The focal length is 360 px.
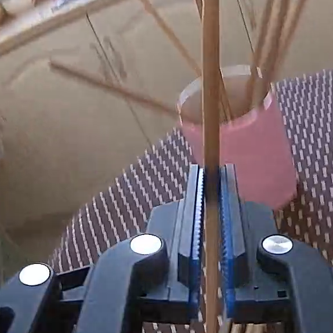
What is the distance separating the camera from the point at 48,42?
0.962 metres

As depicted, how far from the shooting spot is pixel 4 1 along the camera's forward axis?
4.362ft

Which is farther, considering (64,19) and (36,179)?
(36,179)

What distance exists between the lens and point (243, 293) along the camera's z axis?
0.238 feet

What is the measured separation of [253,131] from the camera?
0.793 ft

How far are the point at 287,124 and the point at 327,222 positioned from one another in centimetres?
14.0

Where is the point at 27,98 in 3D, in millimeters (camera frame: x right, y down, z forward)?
(-448, -198, 1072)

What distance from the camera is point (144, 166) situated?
0.419 m

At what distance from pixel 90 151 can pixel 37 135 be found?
189 millimetres

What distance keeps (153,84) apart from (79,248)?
2.588 feet

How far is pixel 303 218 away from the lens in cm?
28.6

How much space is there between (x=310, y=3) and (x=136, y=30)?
53.5 centimetres

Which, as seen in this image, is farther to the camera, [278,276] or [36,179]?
[36,179]

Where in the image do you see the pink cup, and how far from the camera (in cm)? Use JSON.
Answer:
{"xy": [250, 135], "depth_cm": 24.2}

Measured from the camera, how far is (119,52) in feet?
3.273

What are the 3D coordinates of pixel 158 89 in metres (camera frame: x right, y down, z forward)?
(-0.025, -0.235, 1.085)

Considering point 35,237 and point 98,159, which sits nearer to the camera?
point 98,159

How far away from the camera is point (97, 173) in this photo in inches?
50.29
